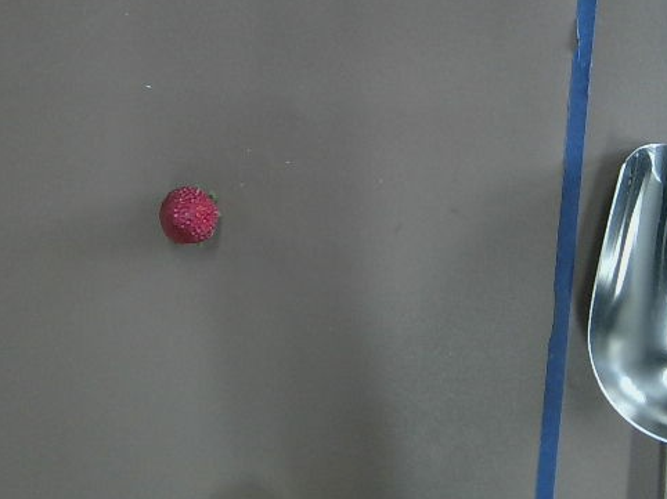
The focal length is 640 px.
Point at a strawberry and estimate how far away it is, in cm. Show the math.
Location: (190, 214)
Endpoints: (159, 214), (219, 214)
Size in pixels = 219 − 159 = 60 px
Physical size ≈ 3.1 cm
Depth = focal length × physical size / size in pixels = 640 × 3.1 / 60 = 33.1 cm
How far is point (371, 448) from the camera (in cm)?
36.6
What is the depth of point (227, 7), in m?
0.361
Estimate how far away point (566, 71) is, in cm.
34.8
